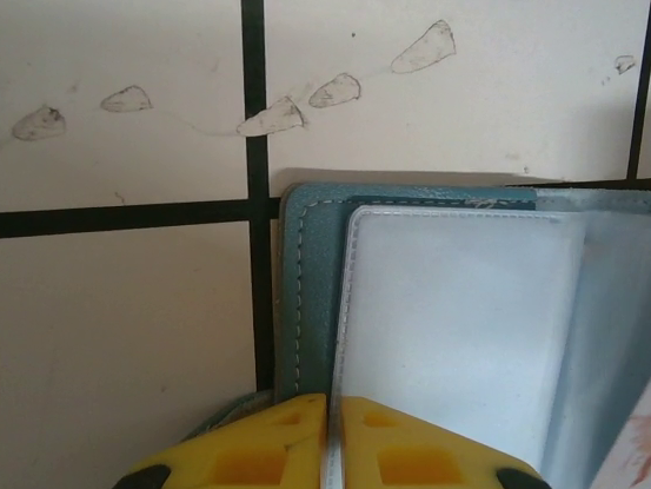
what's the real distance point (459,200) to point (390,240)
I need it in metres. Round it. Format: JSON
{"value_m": 0.02}
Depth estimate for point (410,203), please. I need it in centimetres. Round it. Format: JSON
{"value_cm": 9}
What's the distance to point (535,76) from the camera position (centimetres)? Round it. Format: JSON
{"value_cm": 10}
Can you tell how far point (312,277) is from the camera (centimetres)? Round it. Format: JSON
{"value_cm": 9}
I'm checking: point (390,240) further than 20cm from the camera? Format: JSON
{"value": false}
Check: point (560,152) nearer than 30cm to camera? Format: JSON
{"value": true}
